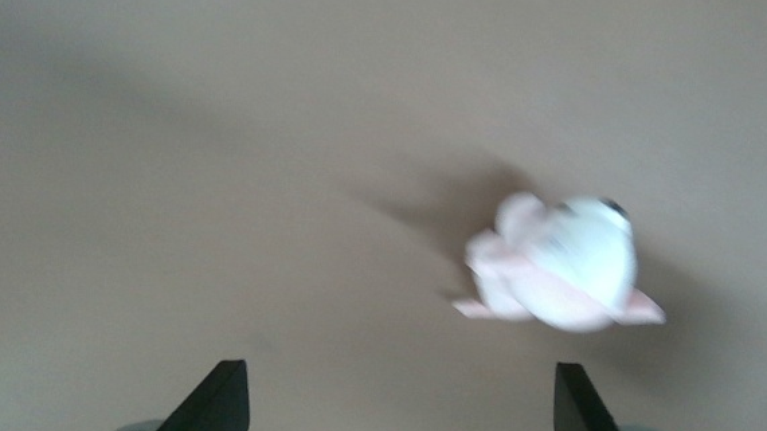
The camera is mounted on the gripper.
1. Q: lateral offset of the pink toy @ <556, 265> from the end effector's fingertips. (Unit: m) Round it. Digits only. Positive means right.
+0.10
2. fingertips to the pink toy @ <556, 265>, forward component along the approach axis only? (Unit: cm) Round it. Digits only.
24
